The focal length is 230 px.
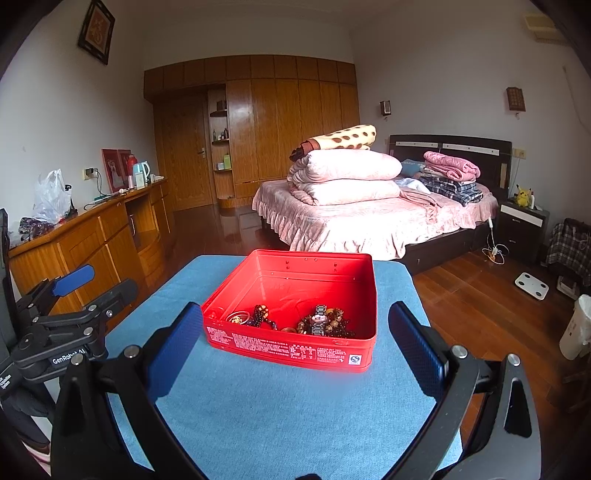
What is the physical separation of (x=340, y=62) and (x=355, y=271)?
430.9cm

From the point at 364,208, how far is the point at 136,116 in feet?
10.972

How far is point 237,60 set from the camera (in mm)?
2659

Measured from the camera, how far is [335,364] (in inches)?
10.36

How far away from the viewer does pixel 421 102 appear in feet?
7.411

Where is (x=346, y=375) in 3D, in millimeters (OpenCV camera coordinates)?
(67, 177, 260)

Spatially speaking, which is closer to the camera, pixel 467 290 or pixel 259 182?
pixel 467 290

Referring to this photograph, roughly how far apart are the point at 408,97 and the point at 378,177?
2224 millimetres

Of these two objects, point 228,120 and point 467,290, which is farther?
point 228,120

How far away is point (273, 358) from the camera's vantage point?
286mm

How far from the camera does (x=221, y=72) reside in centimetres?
267.8

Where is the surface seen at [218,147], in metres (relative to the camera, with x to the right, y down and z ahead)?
(-1.266, -1.550, 3.340)

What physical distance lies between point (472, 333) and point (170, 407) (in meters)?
1.251

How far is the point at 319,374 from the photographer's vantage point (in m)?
0.267

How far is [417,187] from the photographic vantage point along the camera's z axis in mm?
1478

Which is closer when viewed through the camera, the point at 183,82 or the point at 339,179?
the point at 339,179

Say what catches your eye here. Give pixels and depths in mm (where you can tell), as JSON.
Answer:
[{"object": "wooden sideboard", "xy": [92, 236]}, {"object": "bed", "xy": [369, 218], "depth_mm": 1129}, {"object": "red metal tin", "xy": [296, 351], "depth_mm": 268}, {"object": "blue cloth-covered table", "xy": [277, 414], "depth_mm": 213}, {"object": "metal watch", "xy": [318, 320], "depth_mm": 332}, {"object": "bangle", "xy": [238, 318]}]

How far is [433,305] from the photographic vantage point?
42.87 inches
